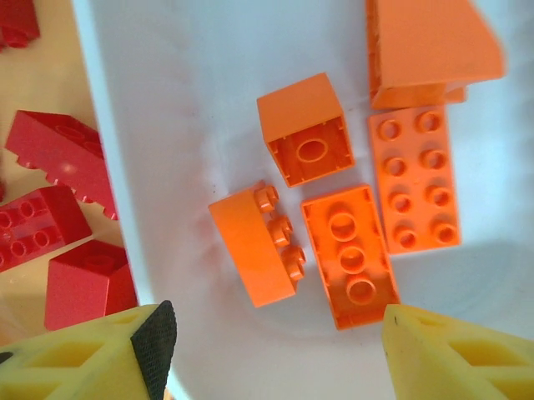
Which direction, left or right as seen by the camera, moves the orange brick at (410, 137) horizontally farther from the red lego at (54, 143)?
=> right
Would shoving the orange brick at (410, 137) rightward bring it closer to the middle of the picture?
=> no
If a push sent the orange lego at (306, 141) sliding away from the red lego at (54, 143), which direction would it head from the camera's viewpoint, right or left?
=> right
